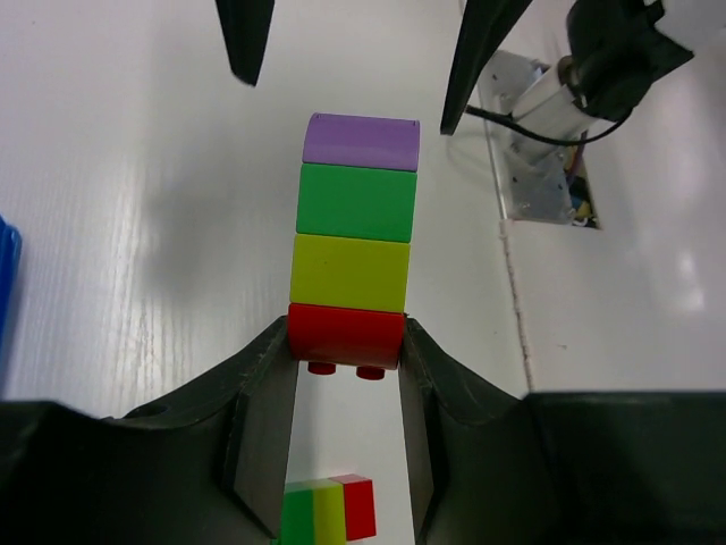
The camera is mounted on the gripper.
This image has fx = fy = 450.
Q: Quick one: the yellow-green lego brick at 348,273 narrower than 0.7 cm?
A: No.
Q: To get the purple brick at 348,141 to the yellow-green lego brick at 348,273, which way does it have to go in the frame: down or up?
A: Down.
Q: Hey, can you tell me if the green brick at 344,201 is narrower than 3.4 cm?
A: Yes.
